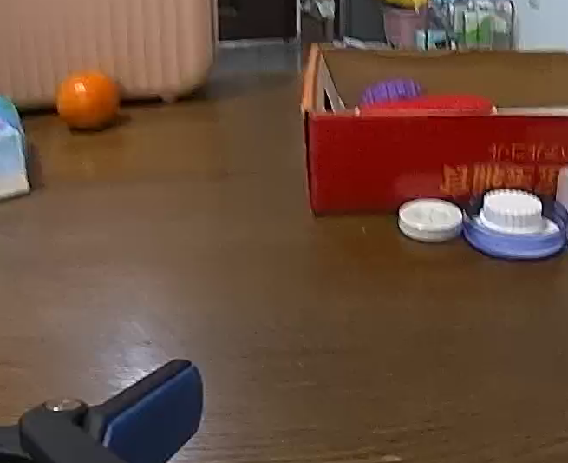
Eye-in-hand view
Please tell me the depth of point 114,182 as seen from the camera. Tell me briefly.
The estimated depth of point 114,182 from the camera is 50.5 cm.
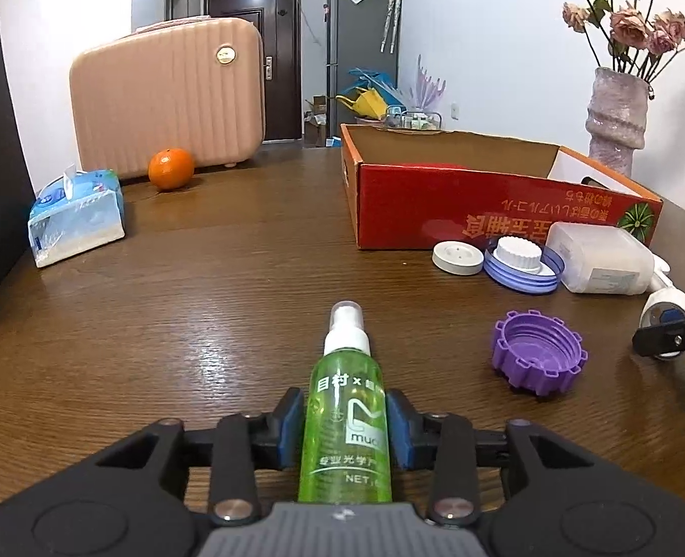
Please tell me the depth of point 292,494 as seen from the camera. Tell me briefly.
The estimated depth of point 292,494 from the camera is 12.8 cm.
